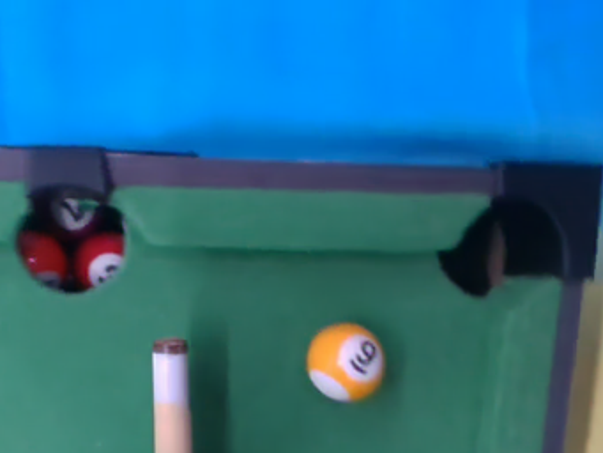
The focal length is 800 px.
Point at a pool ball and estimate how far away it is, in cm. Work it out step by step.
Location: (347, 354)
Opposite edges: (306, 362), (382, 362)
Size in the image = 382 - 306 = 76 px
Physical size ≈ 2.5 cm
Distance = focal length · physical size / size in the image = 800 · 2.5 / 76 = 26.3 cm
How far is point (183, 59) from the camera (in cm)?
31.1
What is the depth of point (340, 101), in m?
0.323
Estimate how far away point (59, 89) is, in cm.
30.6
